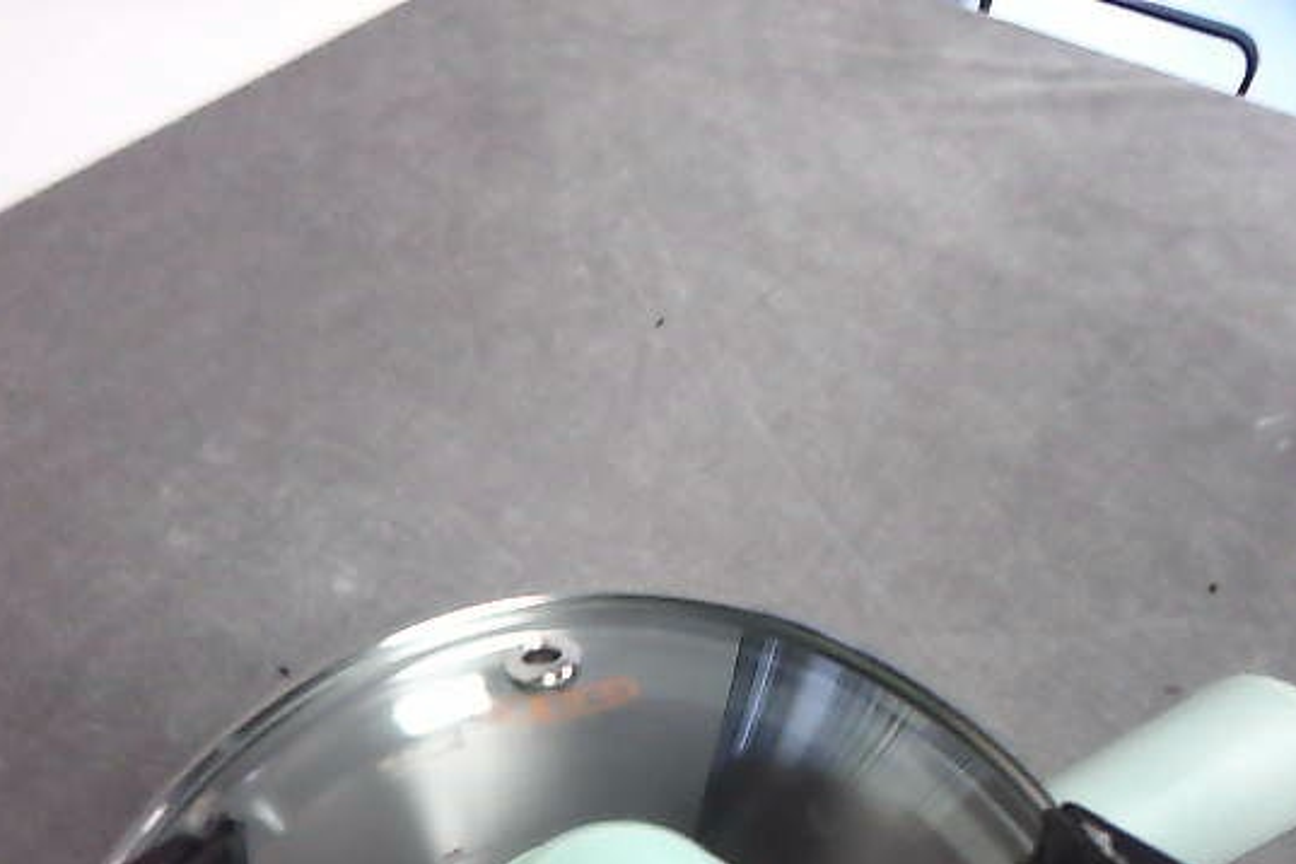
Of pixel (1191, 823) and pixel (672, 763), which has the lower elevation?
pixel (1191, 823)
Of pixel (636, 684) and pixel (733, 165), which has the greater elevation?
pixel (636, 684)
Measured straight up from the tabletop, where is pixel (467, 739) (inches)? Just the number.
5.7
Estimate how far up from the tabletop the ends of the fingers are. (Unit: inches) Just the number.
7.4
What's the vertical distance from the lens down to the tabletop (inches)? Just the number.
11.9
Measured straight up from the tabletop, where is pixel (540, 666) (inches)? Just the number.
5.8
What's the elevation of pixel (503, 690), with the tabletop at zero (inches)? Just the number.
5.8
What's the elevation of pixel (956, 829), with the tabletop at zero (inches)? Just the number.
5.6
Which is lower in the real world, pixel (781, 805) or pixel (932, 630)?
pixel (932, 630)
